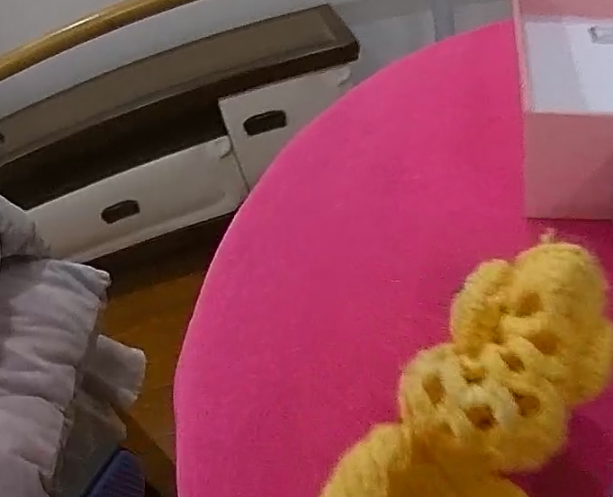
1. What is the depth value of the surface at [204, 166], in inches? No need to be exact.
51 in
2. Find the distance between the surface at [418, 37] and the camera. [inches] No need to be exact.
60 in
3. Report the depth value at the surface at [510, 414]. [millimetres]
127 mm
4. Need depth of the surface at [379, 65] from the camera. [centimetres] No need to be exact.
157 cm
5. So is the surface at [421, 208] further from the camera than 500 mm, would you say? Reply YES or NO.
NO
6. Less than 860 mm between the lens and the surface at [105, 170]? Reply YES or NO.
NO
